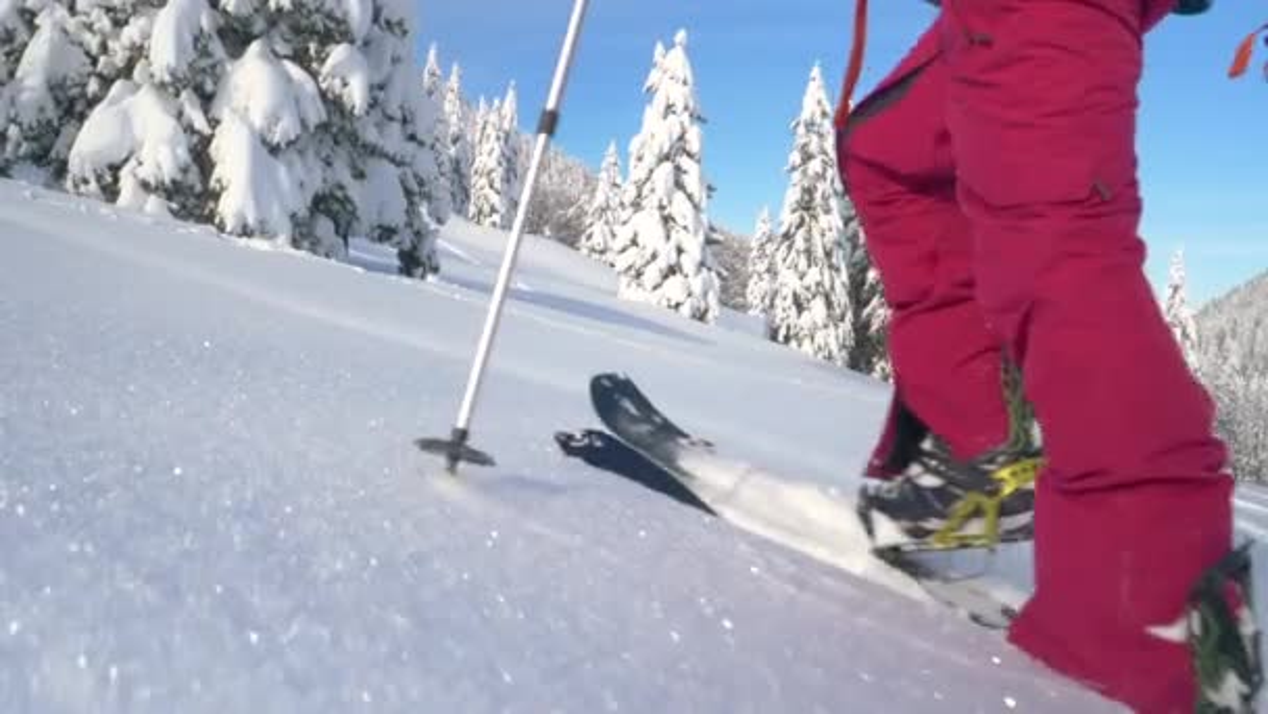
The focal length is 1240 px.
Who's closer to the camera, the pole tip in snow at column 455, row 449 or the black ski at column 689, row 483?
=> the pole tip in snow
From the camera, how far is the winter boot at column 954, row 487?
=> 1.75 m
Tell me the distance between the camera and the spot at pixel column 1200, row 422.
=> 1.30 m
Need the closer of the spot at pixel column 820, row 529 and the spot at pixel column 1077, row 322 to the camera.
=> the spot at pixel column 1077, row 322
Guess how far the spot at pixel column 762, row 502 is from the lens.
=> 1.76 m
